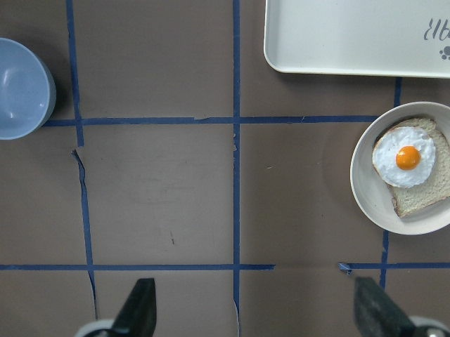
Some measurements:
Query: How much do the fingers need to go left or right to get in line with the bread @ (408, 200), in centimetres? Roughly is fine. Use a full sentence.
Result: Seen from the wrist camera, the bread @ (408, 200) is offset from the fingertips by 26 cm to the right.
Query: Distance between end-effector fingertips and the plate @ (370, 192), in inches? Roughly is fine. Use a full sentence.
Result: The gap from the gripper tips to the plate @ (370, 192) is around 16 in.
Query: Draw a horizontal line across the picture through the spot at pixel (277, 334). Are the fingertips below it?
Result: No.
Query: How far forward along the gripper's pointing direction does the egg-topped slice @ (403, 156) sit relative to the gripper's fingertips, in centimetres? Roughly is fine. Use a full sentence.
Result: Projected onto the approach axis, the distance from the fingertips to the egg-topped slice @ (403, 156) comes to 31 cm.
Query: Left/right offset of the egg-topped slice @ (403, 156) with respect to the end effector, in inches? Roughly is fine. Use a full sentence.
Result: The horizontal offset in the image from the tool tip to the egg-topped slice @ (403, 156) is 10 in to the right.
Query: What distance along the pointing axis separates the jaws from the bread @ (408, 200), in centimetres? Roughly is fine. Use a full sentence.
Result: In the pointing direction, the distance still to close between the jaws and the bread @ (408, 200) is 33 cm.
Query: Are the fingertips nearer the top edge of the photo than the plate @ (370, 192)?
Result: No.
